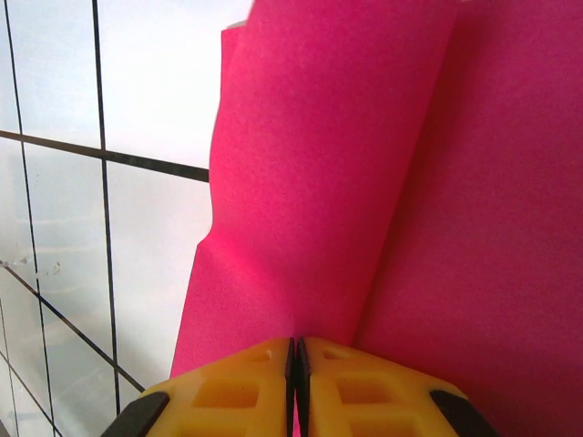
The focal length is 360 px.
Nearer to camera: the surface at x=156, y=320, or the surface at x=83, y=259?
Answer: surface at x=156, y=320
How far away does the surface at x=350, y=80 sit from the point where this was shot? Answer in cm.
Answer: 7.2
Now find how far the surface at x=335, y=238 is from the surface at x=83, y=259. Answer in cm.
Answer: 14.9
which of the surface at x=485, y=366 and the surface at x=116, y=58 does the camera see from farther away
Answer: surface at x=116, y=58
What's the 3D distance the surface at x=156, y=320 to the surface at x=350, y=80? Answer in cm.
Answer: 11.5
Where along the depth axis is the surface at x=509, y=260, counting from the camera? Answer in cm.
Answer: 6.2
